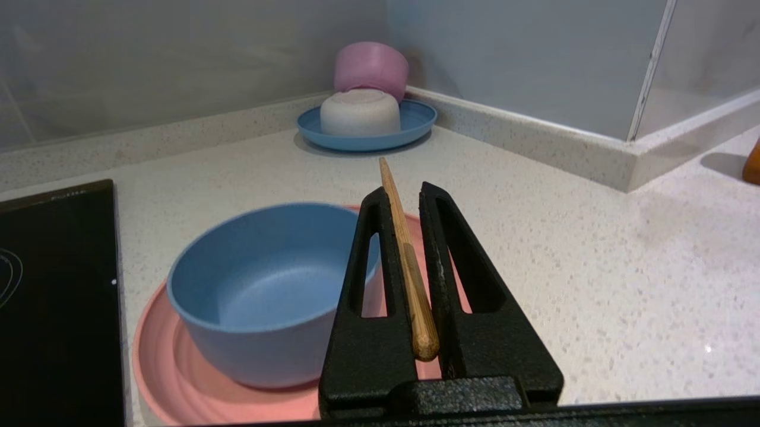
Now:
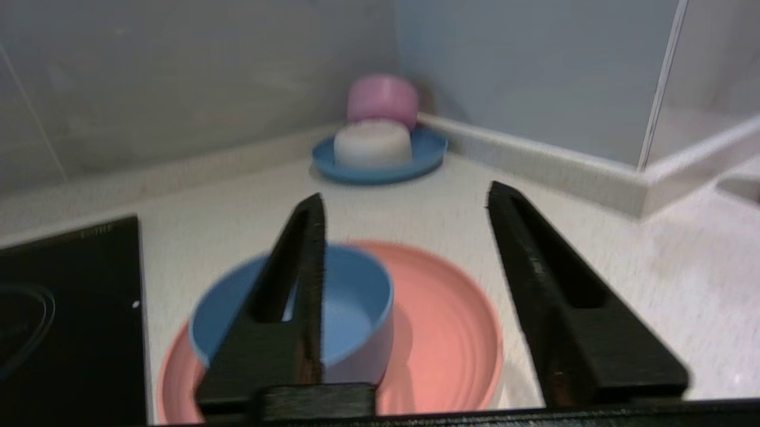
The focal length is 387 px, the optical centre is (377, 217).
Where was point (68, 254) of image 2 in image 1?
[37, 218]
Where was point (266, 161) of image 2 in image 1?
[250, 129]
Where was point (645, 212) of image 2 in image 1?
[632, 182]
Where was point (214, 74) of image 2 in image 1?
[194, 34]
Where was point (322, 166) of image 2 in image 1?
[307, 134]
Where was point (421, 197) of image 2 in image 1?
[409, 167]
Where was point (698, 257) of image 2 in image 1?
[683, 227]
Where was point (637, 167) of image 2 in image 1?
[626, 141]
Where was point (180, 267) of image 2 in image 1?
[158, 232]
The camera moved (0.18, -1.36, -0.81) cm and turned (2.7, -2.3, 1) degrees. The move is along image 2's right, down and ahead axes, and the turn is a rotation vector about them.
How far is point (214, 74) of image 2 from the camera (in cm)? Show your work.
Match in image 1: (194, 34)
Lens distortion: small
Corrected for the turn = (194, 34) rotated by (-2.7, 2.3, -1) degrees = (213, 62)
Shift in y = 62 - 74 = -12 px
Pixels from centre = 62 - 217 = -155 px
Depth = (focal length × move down - pixels from centre × move ahead) / shift = (387 × (-1.36) - (-155) × (-0.81)) / (-12) = (-526.32 - 125.55) / (-12) = -651.87 / (-12) = 54.3 cm
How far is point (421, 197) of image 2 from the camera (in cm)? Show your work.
Match in image 1: (409, 167)
Lens distortion: small
Corrected for the turn = (409, 167) rotated by (-2.7, 2.3, -1) degrees = (424, 185)
Shift in y = 185 - 197 = -12 px
Pixels from centre = 185 - 217 = -32 px
Depth = (focal length × move down - pixels from centre × move ahead) / shift = (387 × (-1.36) - (-32) × (-0.81)) / (-12) = (-526.32 - 25.92) / (-12) = -552.24 / (-12) = 46.0 cm
